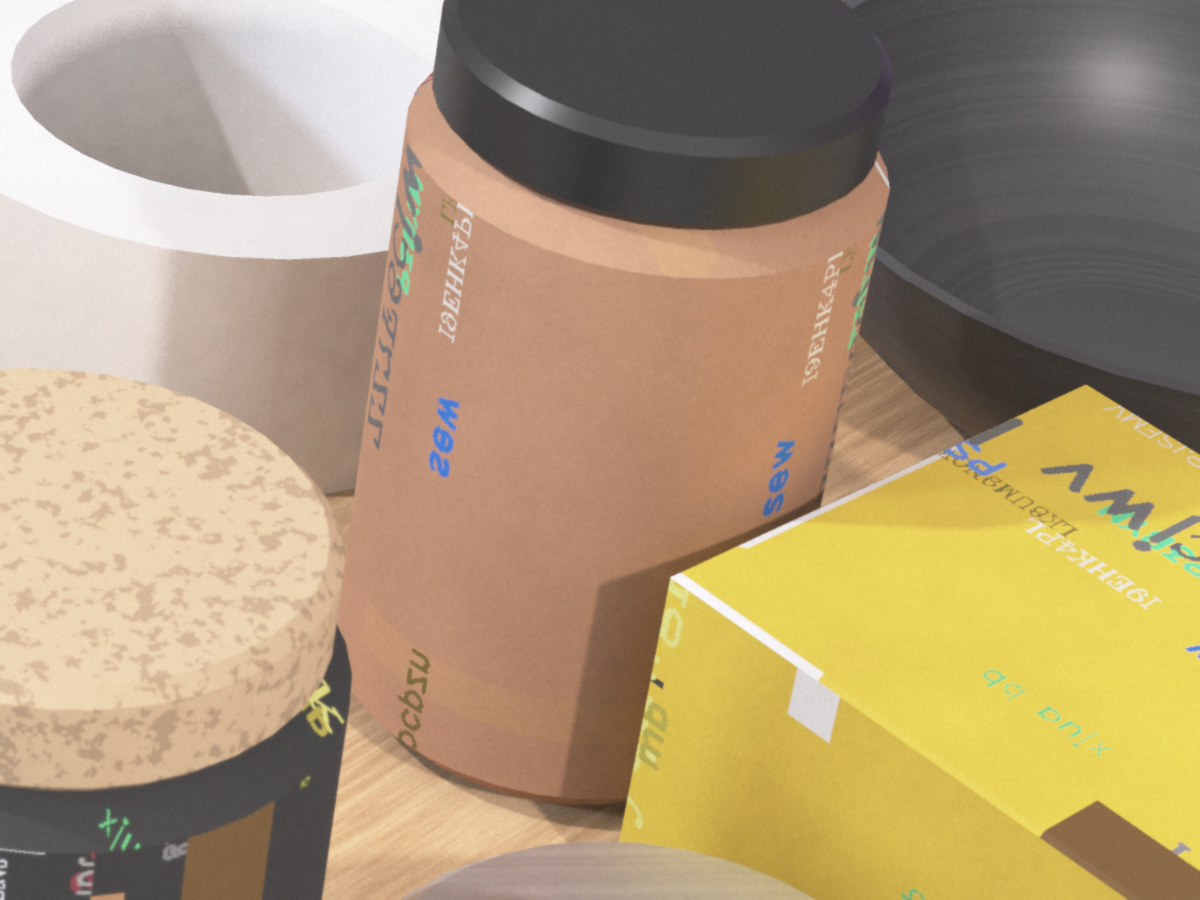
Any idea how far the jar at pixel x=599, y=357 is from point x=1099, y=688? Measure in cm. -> 8.5 cm
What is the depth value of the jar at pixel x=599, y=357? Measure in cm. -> 56.1 cm
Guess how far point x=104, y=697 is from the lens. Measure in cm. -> 43.3 cm
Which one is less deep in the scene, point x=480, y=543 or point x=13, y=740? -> point x=13, y=740
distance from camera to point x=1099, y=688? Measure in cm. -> 55.7 cm
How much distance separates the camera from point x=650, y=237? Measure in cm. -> 55.4 cm
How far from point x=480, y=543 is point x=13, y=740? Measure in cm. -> 15.9 cm
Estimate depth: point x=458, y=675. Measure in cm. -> 59.8 cm
